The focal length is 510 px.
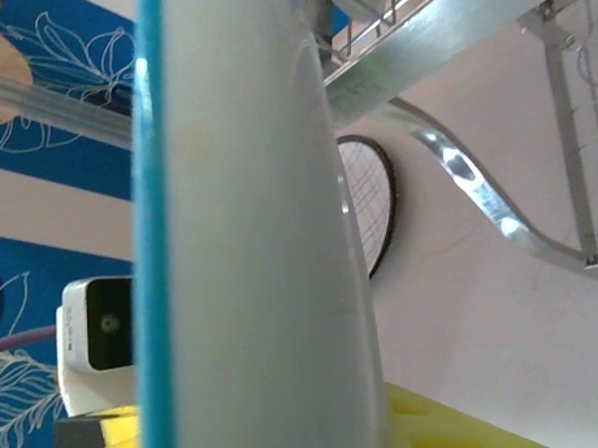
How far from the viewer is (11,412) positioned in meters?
0.75

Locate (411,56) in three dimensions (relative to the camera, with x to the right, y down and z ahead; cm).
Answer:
(4.6, -6.9, 20.7)

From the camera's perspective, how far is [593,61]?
1.546 feet

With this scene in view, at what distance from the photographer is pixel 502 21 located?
0.18 metres

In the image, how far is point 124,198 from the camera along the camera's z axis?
92.7cm

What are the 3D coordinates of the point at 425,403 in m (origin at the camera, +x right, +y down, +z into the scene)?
(0.020, 0.029, 0.080)

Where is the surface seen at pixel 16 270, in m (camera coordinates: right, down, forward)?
(-0.433, 0.072, 0.800)

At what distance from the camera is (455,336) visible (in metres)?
0.57

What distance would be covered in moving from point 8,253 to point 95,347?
676 mm

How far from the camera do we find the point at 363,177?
73.3cm

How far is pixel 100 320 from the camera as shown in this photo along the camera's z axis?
0.754 feet

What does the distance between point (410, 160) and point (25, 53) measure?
0.59 m

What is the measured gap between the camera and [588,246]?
0.41m

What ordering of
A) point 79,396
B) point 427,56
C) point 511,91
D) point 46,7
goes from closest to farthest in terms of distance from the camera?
point 427,56
point 79,396
point 511,91
point 46,7

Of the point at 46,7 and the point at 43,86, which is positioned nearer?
the point at 46,7

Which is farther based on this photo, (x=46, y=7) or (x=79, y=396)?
(x=46, y=7)

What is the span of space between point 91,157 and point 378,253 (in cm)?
55.2

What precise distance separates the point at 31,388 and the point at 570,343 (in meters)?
0.73

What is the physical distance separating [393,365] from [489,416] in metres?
0.15

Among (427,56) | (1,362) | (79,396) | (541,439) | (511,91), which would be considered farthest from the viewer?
(1,362)

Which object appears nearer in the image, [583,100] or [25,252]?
[583,100]

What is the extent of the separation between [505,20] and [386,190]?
1.637 feet

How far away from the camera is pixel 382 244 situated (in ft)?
2.17
